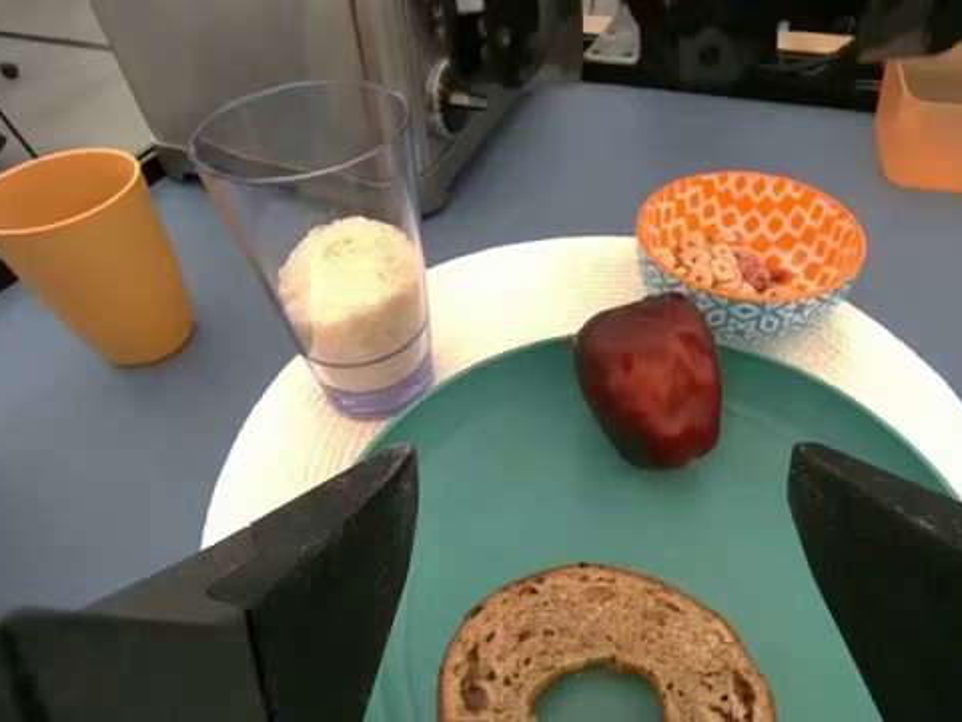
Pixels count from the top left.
Where does the bagel lie vertically with respect to the gripper's line of approach, according to the wrist camera?
(A) down by 4.4 inches
(B) up by 4.4 inches
(A)
In the direction the gripper is pointing, how far off is the bagel?
(A) 3.3 inches
(B) 4.8 inches
(A)
How far should you strafe to line up with the bagel?
right by 0.5 inches
